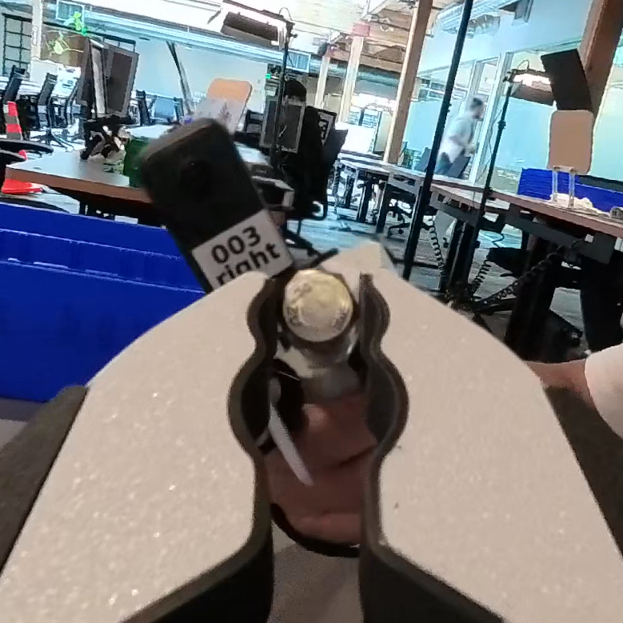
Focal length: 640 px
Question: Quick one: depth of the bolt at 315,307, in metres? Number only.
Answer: 0.128

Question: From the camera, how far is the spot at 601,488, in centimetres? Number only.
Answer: 7.7

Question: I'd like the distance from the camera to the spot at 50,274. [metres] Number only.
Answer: 0.425

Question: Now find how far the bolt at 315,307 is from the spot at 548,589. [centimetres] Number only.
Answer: 7.3

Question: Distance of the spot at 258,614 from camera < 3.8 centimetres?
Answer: No.

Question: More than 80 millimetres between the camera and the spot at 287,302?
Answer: Yes.

